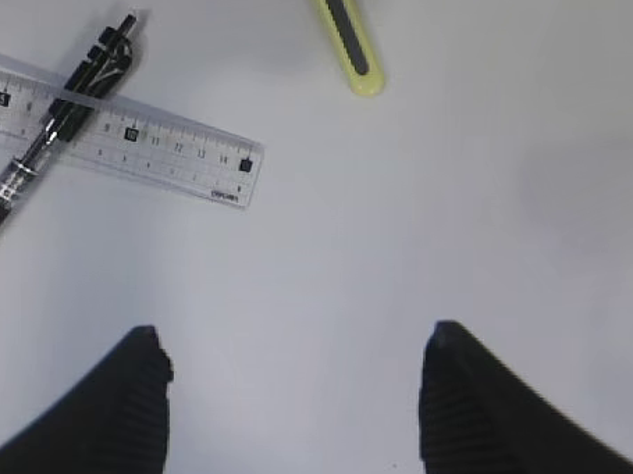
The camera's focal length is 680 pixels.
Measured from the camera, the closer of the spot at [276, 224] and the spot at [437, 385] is the spot at [437, 385].
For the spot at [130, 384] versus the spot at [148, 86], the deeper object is the spot at [148, 86].
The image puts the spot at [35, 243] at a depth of 11.3 in.
